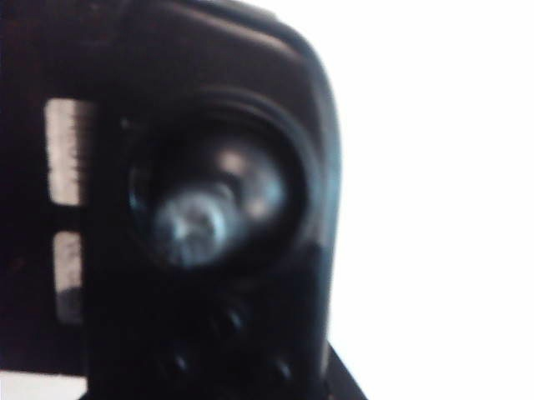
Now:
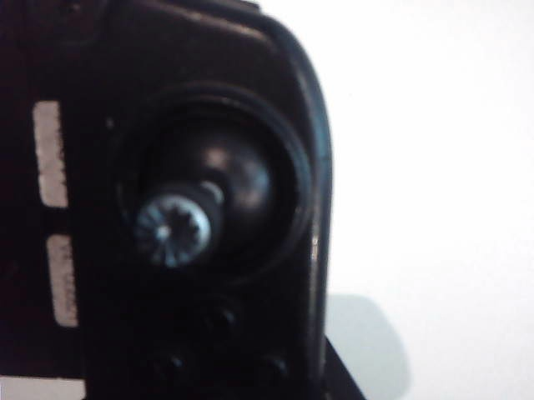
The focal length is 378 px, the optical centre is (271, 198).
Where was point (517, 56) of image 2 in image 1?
out of view
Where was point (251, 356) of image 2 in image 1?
moved
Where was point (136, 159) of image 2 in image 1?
moved
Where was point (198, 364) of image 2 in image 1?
moved
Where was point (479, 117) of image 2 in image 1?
out of view
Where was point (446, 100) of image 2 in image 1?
out of view
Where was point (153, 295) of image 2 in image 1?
moved
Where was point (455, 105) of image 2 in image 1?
out of view
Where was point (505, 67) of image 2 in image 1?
out of view
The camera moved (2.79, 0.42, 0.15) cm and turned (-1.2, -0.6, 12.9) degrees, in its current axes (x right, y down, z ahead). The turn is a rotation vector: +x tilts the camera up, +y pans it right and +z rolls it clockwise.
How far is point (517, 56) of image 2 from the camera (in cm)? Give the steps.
Match in image 1: out of view, so can't triangulate
Depth ≈ 8.9 cm
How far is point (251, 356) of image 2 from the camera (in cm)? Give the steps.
Match in image 1: it moved, so can't triangulate
Depth ≈ 6.7 cm
